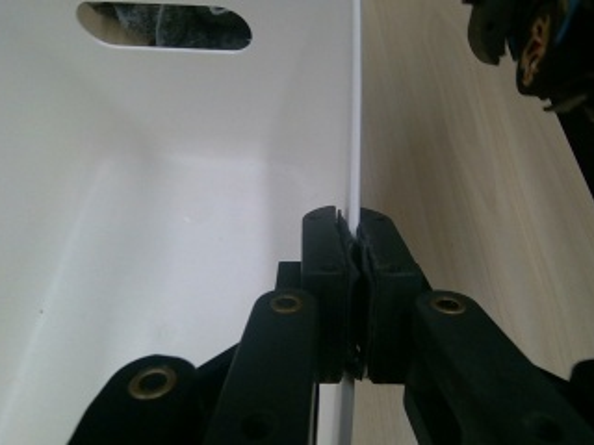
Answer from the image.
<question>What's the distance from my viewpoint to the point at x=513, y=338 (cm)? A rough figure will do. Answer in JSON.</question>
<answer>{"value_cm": 22}</answer>
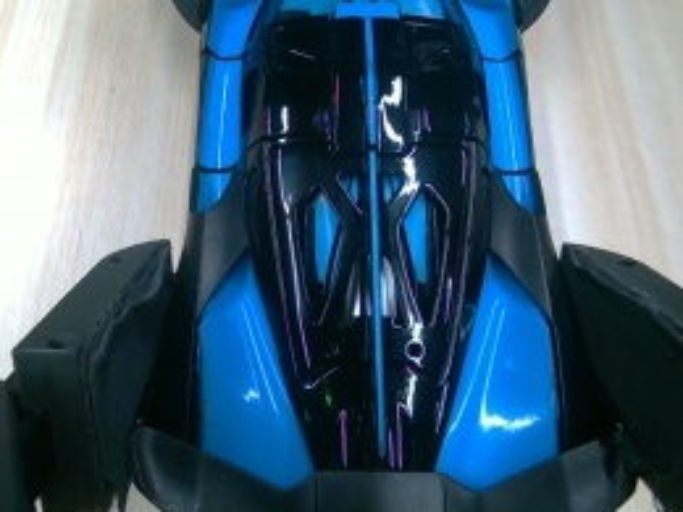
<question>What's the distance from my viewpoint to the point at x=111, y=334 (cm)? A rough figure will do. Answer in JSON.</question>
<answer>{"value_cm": 7}</answer>
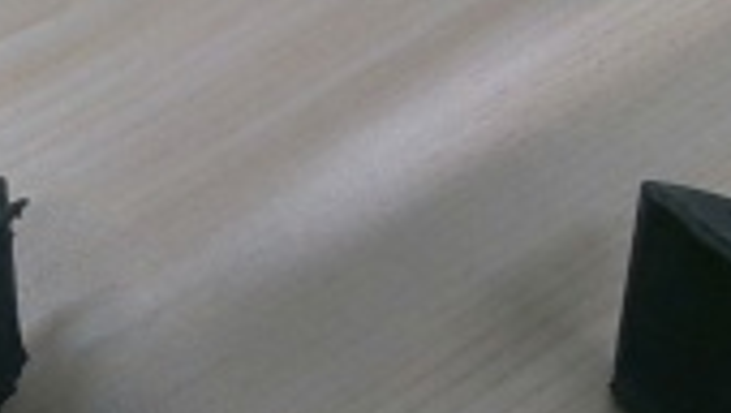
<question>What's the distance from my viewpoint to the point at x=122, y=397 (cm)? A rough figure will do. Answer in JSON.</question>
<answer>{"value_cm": 10}</answer>
